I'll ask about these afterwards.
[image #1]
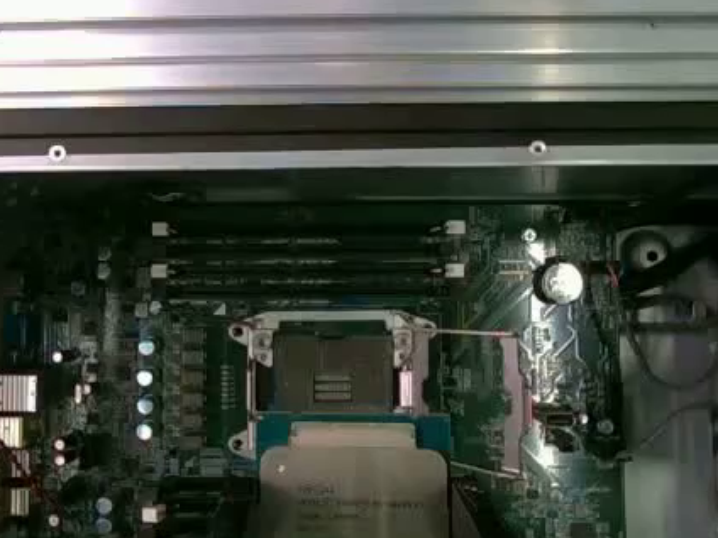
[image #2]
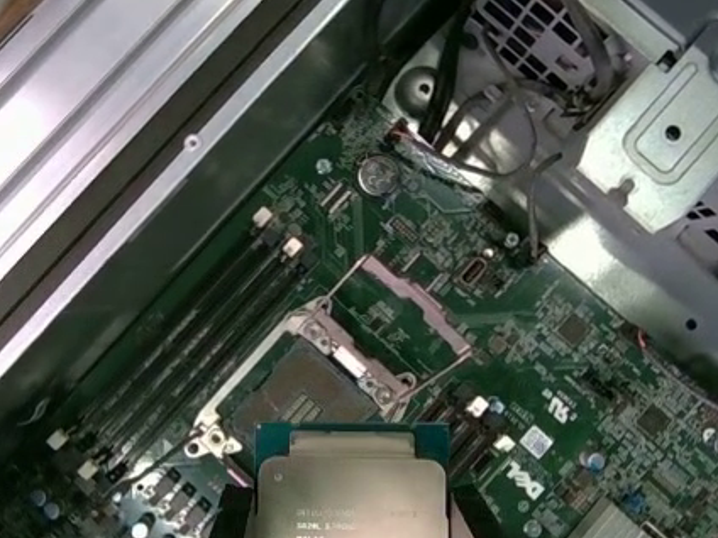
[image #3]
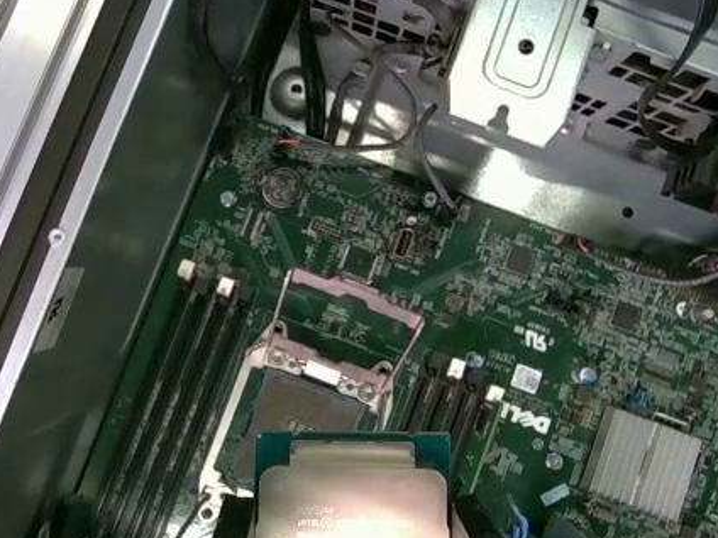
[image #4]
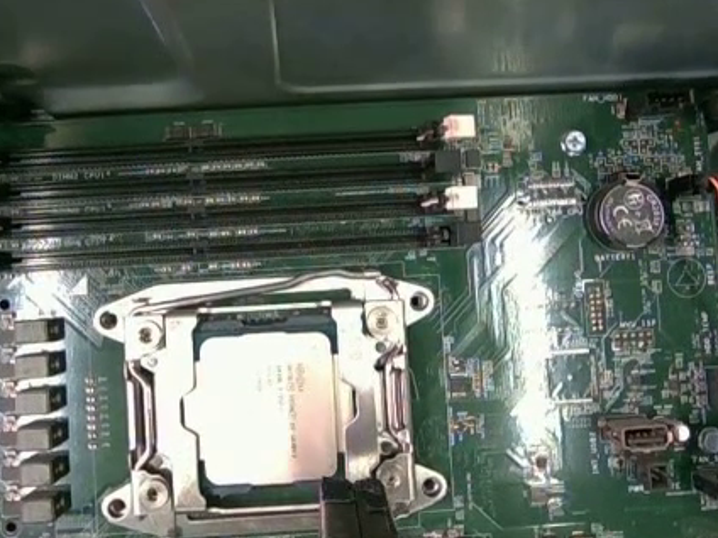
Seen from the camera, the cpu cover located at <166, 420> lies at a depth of 7.7 inches.
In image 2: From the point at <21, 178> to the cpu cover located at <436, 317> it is 9.1 inches.
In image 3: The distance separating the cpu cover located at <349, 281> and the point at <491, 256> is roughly 2.8 inches.
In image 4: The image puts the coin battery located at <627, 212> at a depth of 8.2 inches.
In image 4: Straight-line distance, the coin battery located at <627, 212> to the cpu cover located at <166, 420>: 6.0 inches.
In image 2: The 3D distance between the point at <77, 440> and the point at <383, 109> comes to 8.8 inches.
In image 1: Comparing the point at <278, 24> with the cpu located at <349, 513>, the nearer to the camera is the cpu located at <349, 513>.
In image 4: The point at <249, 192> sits 8.0 inches from the camera.
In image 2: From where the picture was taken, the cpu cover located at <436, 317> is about 13.2 inches away.
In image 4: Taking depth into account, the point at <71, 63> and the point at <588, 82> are 6.0 inches apart.
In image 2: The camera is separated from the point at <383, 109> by 13.4 inches.
